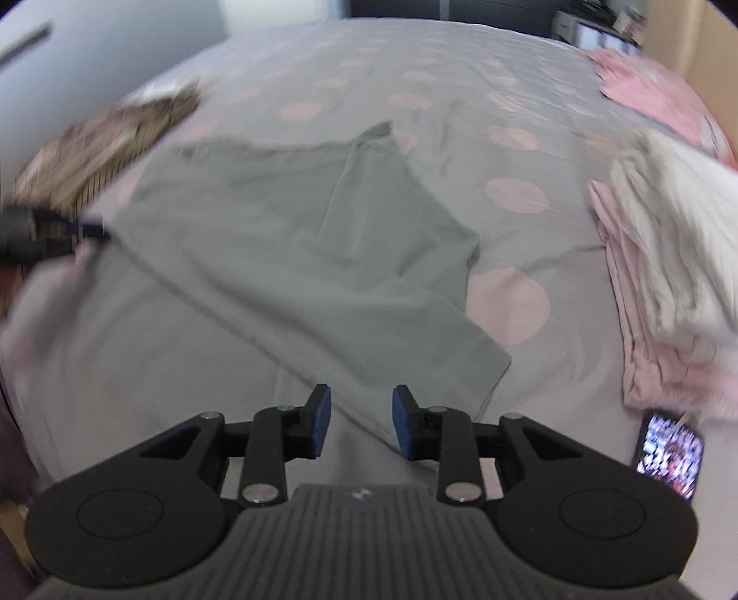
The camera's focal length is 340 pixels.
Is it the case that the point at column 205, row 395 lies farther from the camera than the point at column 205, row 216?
No
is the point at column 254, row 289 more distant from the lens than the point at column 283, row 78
No
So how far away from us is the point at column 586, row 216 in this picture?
31.4 cm
